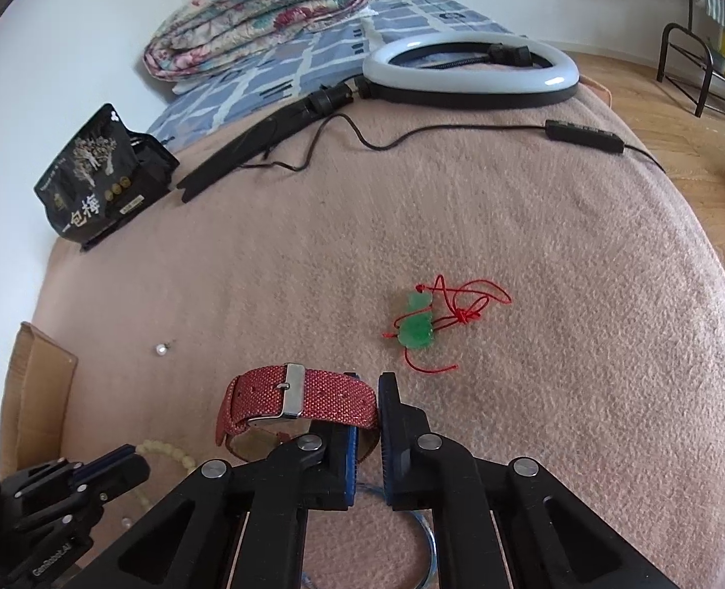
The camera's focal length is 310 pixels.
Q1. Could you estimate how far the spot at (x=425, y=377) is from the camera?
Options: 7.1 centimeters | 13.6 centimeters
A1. 13.6 centimeters

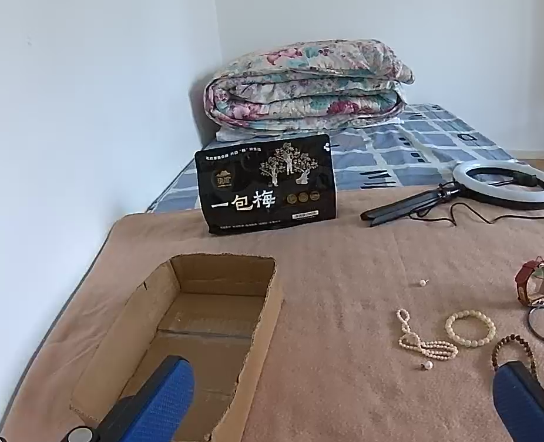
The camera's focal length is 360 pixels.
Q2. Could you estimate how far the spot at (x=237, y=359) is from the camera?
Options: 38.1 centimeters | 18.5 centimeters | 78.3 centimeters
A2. 38.1 centimeters

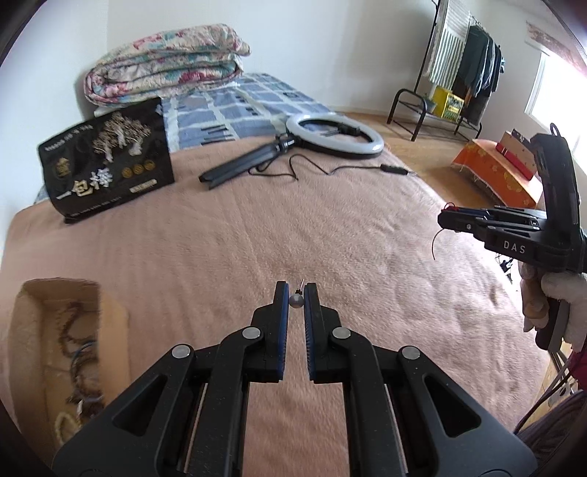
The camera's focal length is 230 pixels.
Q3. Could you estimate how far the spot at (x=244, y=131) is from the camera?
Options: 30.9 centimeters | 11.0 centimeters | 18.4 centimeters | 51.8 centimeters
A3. 51.8 centimeters

